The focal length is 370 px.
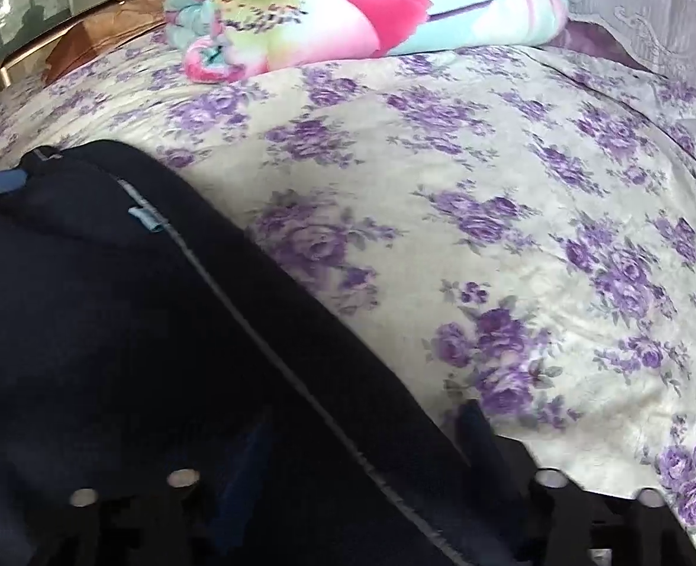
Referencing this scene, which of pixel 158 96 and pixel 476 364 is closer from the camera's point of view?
pixel 476 364

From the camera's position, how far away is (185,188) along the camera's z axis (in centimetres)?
16.3

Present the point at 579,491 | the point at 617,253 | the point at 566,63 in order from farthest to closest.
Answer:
the point at 566,63 → the point at 617,253 → the point at 579,491

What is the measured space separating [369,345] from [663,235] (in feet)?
0.689

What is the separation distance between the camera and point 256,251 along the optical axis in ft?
0.451

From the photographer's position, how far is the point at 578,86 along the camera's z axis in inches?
10.70

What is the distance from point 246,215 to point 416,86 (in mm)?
184

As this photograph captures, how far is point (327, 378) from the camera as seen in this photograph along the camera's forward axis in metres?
0.108

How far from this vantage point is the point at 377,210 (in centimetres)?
17.0

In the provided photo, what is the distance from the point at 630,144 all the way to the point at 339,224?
257 mm

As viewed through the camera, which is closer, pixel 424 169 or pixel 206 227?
pixel 206 227

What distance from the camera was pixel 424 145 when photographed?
0.206 metres

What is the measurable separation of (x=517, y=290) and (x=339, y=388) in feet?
0.285

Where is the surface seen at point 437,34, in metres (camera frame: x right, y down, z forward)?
(0.079, -0.237, 0.278)

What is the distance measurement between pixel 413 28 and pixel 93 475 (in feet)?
1.200

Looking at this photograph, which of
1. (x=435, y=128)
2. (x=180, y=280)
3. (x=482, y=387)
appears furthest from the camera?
(x=435, y=128)

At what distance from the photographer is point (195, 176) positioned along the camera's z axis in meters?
0.191

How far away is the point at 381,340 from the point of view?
0.128m

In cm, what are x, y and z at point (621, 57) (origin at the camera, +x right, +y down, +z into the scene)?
(32.4, -28.9, 28.6)

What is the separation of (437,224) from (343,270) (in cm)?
5.2

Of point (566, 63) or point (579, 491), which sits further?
point (566, 63)

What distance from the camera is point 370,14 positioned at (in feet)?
0.765

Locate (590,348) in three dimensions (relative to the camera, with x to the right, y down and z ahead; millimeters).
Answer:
(99, 25, 124)
